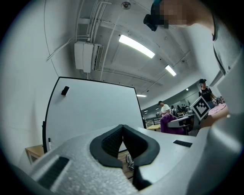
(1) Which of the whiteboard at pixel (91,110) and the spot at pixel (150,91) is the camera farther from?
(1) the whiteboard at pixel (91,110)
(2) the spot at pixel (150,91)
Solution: (2)
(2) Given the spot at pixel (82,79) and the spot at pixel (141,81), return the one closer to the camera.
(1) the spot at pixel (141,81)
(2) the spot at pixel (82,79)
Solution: (2)
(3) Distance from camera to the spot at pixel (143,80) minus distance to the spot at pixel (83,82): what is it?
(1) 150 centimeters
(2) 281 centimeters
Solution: (2)
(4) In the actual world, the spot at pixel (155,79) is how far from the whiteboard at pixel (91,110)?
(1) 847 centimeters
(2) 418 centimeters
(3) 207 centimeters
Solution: (2)
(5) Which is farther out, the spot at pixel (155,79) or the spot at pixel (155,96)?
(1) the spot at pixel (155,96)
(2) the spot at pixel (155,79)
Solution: (1)
